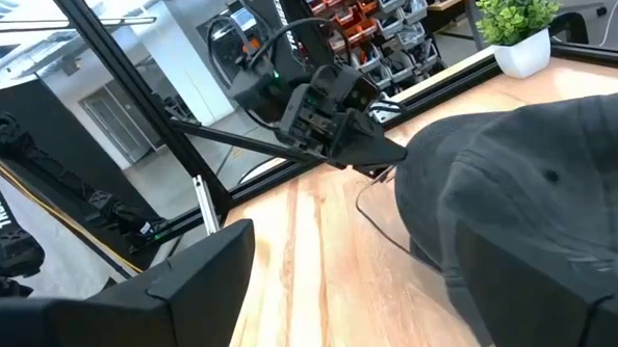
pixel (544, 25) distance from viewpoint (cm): 54.4
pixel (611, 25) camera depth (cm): 263.6
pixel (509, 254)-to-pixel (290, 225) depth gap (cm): 51.5
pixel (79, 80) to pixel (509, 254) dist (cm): 552.5
